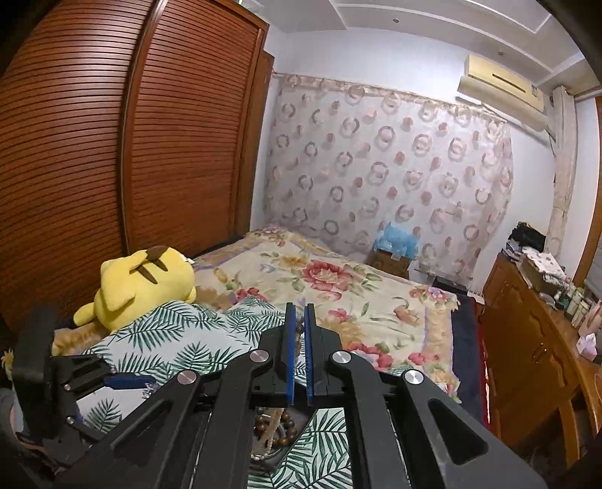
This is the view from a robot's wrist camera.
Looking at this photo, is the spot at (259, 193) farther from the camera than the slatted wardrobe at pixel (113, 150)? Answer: yes
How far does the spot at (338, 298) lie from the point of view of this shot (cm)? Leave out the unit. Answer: 105.7
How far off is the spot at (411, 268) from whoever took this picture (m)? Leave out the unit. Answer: 1.928
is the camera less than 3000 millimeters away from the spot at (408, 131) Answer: yes
